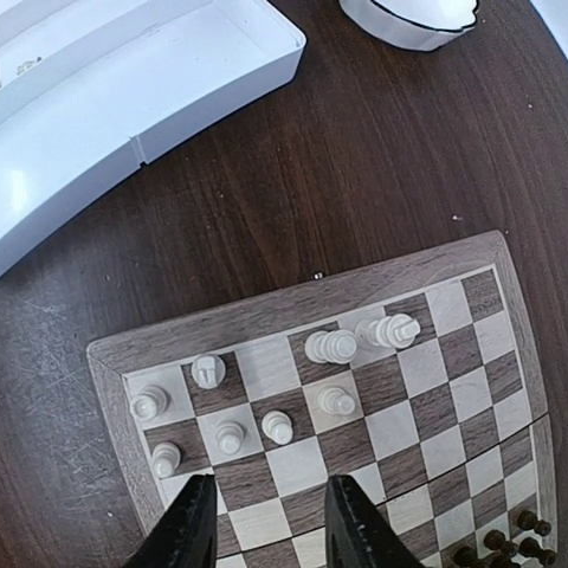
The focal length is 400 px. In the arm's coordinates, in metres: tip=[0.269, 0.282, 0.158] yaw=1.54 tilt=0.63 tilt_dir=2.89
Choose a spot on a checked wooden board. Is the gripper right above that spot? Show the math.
Checked wooden board: pixel (444, 443)
Where the gripper would land: (237, 424)
Offset right in the image ≈ 0.130 m
Offset up in the image ≈ -0.024 m
Image right, in the arm's axes = (cos(yaw), sin(yaw)) = (cos(1.54), sin(1.54)) = (0.031, 1.000)
Image up, in the arm's axes = (-sin(yaw), cos(yaw)) = (-1.000, 0.031)
Move = offset right × image right + offset up × image up = 0.130 × (0.031, 1.000) + (-0.024) × (-1.000, 0.031) = (0.028, 0.129) m
Target = tip + move = (0.269, 0.282) + (0.028, 0.129) = (0.297, 0.411) m
Distance to move = √(0.028² + 0.129²) = 0.132 m
Lined up (within 0.02 m)? 0.132 ≥ 0.02, so no
